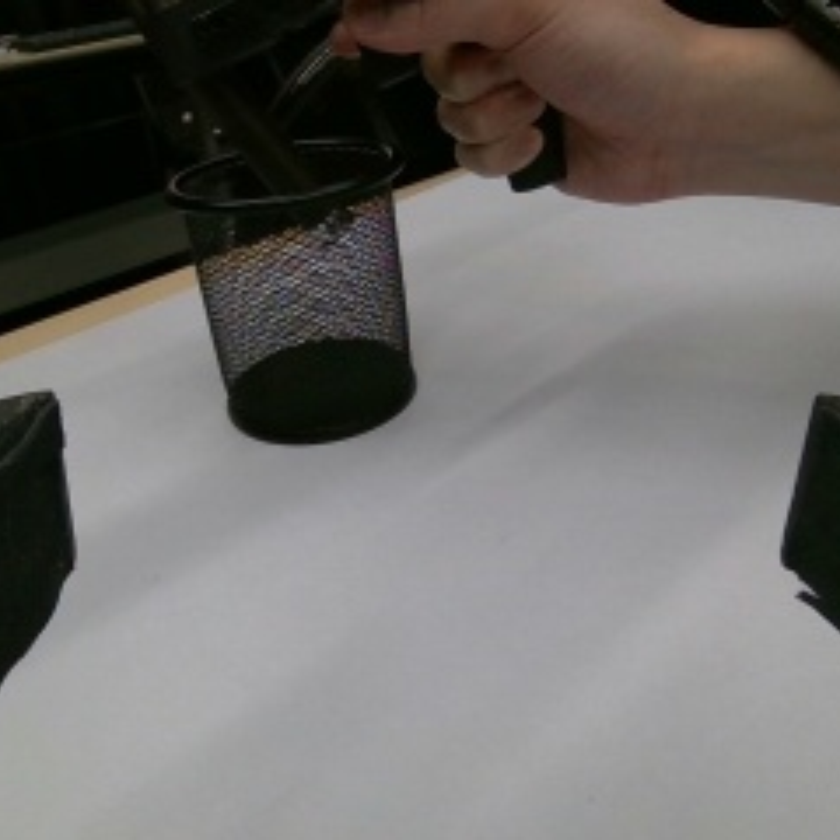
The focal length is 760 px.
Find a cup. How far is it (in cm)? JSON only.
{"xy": [295, 253], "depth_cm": 26.9}
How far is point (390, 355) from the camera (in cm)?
30.5
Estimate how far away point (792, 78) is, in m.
0.230
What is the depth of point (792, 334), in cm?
34.1
